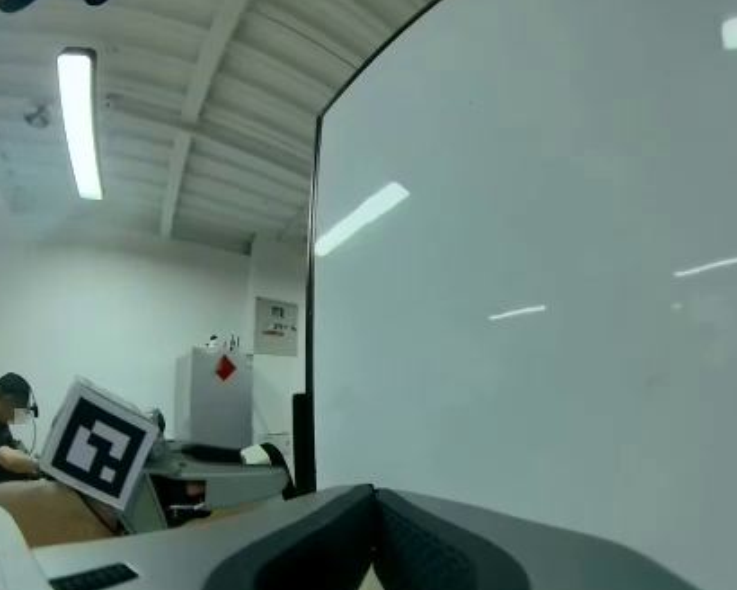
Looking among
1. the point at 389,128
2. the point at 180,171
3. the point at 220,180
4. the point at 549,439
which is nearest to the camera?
the point at 549,439

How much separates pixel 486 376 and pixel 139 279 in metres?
2.68

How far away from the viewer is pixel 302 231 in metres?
2.56

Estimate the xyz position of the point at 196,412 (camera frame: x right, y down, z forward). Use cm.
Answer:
(-112.4, 70.9, 148.3)

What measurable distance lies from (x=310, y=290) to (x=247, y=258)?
7.851 feet

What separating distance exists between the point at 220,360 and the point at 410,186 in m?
1.89

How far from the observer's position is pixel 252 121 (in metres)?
1.51

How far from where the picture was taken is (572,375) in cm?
12.7

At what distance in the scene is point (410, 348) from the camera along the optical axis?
0.754 feet

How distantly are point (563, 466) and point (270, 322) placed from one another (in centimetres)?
242.6

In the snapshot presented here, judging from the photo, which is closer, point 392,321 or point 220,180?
point 392,321

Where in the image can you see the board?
(633,295)

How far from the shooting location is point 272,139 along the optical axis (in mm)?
1650

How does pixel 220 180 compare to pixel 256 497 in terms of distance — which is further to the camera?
pixel 220 180

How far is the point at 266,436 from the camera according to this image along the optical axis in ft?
6.41

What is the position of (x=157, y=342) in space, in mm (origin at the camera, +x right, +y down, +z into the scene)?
(-1710, 309, 1881)

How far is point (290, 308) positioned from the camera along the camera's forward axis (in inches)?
97.45

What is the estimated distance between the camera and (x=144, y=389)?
171.3cm
